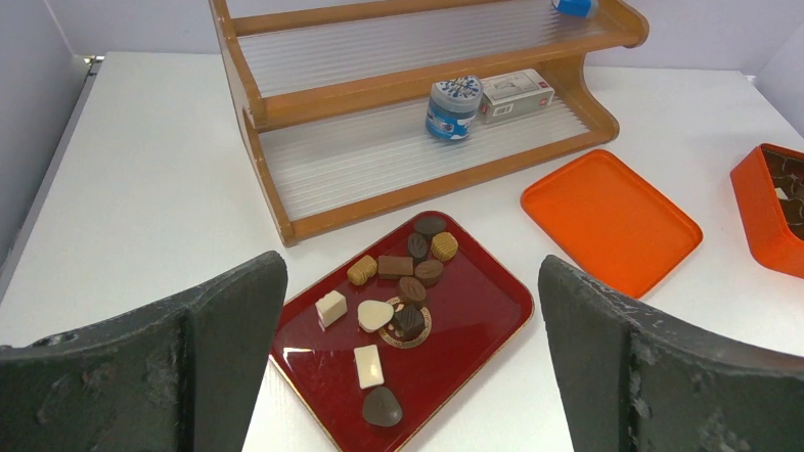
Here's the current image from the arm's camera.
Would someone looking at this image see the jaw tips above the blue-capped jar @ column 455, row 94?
no
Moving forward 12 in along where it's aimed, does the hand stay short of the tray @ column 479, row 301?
no
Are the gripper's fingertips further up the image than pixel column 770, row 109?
no
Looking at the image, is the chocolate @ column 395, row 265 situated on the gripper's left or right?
left
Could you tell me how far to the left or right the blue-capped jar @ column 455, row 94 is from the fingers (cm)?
right: 3.6 cm
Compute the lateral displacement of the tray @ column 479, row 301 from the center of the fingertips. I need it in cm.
right: 5.9 cm
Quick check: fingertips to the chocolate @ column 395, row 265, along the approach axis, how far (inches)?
~6.5 in
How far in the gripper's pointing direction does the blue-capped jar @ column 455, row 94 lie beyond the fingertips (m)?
~0.370 m
